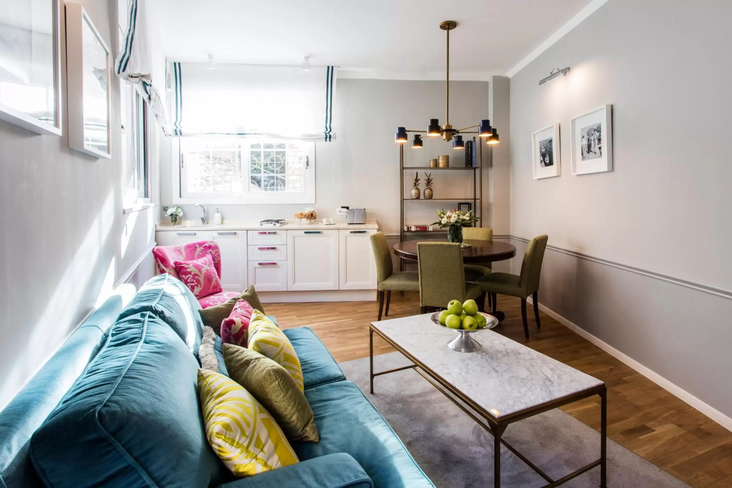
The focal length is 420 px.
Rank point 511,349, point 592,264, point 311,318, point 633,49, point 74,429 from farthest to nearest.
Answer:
1. point 311,318
2. point 592,264
3. point 633,49
4. point 511,349
5. point 74,429

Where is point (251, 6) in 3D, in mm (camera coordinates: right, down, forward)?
(-932, -1933, 3385)

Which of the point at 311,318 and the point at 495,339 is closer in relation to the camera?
the point at 495,339

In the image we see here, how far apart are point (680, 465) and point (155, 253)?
10.3 feet

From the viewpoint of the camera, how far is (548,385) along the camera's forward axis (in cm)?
163

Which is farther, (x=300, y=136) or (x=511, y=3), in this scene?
(x=300, y=136)

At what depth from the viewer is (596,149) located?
3.29 meters

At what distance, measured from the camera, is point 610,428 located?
2.15m

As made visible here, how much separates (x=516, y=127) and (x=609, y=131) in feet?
6.12

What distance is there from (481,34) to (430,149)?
152 cm

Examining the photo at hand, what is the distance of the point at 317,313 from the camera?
171 inches

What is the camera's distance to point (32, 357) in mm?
1202

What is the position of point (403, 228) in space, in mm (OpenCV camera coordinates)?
(455, -187, 5090)

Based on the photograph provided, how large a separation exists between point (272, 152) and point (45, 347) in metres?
4.04

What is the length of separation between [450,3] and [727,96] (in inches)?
80.4

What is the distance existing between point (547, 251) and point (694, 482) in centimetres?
262

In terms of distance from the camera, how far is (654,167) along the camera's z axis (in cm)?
271

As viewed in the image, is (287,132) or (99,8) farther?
(287,132)

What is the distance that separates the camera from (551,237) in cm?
412

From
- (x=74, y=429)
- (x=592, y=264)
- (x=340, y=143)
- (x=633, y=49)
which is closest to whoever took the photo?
(x=74, y=429)

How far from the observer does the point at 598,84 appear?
129 inches

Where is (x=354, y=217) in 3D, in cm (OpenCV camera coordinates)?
(-14, -32, 492)

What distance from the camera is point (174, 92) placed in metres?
4.70
